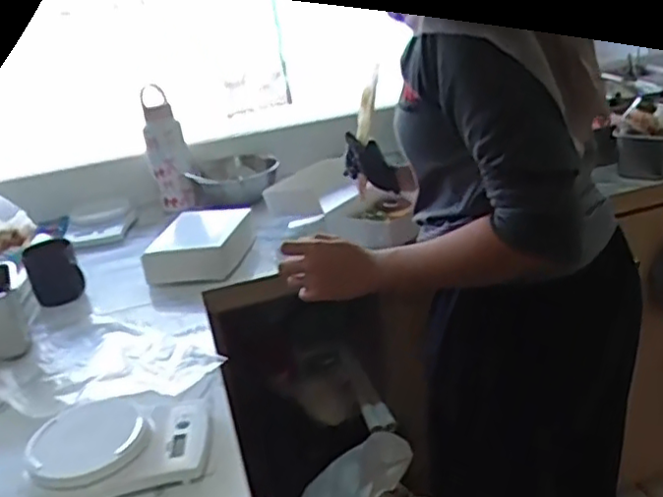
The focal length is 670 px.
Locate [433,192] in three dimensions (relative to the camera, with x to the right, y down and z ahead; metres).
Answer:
(0.133, -0.074, 0.876)

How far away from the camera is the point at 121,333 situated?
3.248 feet

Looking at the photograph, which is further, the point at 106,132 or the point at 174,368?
the point at 106,132

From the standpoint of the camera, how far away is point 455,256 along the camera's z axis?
0.735 meters

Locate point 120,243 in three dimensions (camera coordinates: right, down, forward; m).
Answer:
(-0.415, -0.011, 1.314)

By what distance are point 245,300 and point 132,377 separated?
365 millimetres

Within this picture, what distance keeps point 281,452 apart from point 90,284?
49.6 cm

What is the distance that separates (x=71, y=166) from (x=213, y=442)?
0.845 meters

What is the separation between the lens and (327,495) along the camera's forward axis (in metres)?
1.137

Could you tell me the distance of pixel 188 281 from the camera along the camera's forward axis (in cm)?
109.6

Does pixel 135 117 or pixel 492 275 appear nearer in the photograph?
pixel 492 275

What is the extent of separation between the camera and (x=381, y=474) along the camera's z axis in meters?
1.090

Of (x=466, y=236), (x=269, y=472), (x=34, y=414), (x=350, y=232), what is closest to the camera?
(x=466, y=236)

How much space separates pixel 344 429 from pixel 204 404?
57.8 centimetres

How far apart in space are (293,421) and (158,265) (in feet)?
1.452

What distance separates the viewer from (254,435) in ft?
4.367

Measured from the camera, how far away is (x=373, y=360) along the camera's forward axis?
131.2cm

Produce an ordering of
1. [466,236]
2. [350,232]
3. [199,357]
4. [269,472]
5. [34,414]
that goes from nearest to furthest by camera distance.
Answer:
[466,236] < [34,414] < [199,357] < [350,232] < [269,472]

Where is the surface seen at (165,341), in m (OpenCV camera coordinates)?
(-0.236, 0.132, 0.950)

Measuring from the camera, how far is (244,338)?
4.254 ft

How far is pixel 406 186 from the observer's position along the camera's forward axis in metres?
1.202

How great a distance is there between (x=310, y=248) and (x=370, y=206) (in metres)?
0.450

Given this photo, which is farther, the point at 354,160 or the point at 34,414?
the point at 354,160
